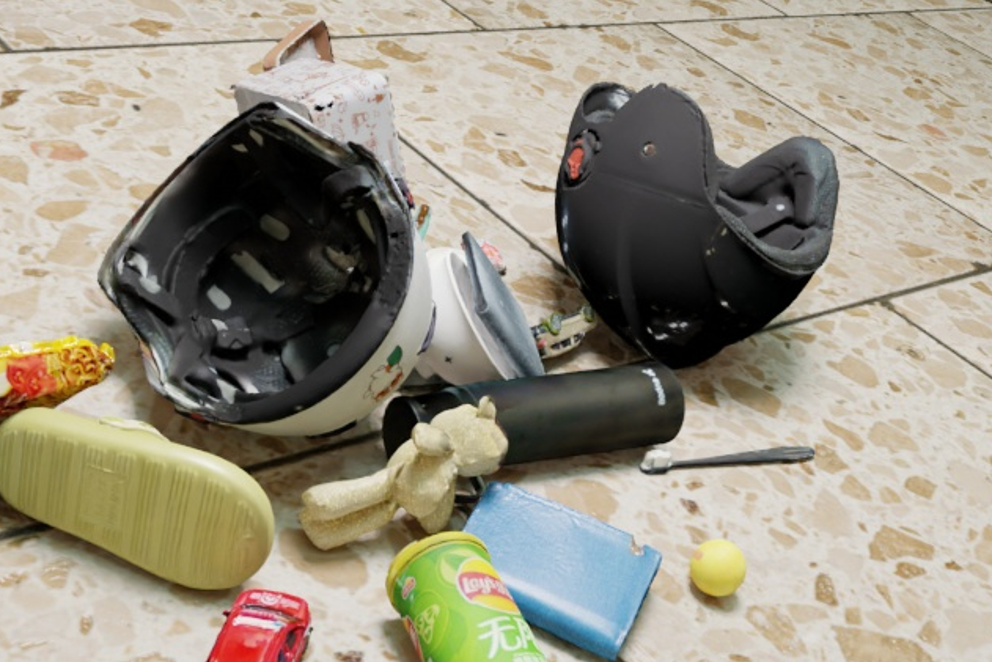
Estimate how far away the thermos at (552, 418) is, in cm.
111.0
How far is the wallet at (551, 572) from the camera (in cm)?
99.2
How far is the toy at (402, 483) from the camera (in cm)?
98.9
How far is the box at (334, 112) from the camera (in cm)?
125.8
